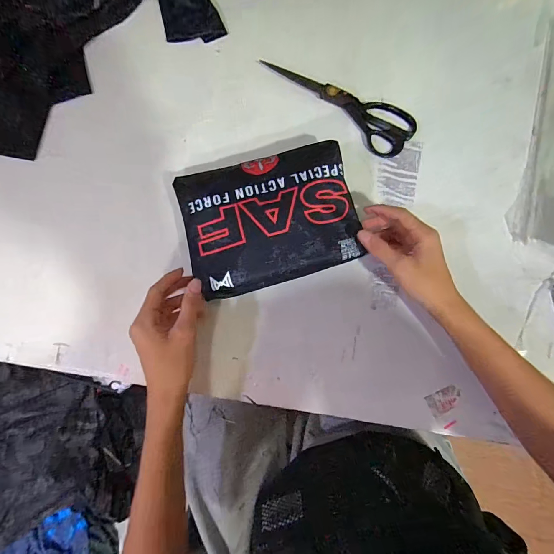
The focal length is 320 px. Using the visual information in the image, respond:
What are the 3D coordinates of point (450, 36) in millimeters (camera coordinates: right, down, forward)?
(270, -374, 500)

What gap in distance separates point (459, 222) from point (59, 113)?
0.59 meters

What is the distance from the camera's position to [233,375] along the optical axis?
404 millimetres

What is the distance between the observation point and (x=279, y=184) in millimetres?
384

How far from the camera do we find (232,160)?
1.532 ft

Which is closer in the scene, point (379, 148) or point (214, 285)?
point (214, 285)

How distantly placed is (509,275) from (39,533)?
1.30 meters

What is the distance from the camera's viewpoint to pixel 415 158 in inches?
18.12

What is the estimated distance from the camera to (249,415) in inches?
17.41

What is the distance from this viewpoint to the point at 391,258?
368 millimetres

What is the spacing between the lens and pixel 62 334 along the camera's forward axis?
412 millimetres

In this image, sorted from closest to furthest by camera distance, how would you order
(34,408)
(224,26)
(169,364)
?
(169,364), (224,26), (34,408)

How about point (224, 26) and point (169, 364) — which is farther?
point (224, 26)

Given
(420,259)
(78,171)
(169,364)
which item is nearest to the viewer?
(169,364)

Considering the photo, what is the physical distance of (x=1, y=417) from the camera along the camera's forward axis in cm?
90.4

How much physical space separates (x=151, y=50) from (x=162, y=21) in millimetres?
53

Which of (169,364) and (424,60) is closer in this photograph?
(169,364)

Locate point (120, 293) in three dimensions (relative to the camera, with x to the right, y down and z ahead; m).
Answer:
(-0.204, 0.021, 0.419)

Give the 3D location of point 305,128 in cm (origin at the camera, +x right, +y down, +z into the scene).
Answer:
(4.2, -21.5, 46.7)

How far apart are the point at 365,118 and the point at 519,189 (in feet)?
0.77

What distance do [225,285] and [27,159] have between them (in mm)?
344

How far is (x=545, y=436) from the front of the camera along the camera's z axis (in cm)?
31.6

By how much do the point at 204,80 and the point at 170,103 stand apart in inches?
2.56
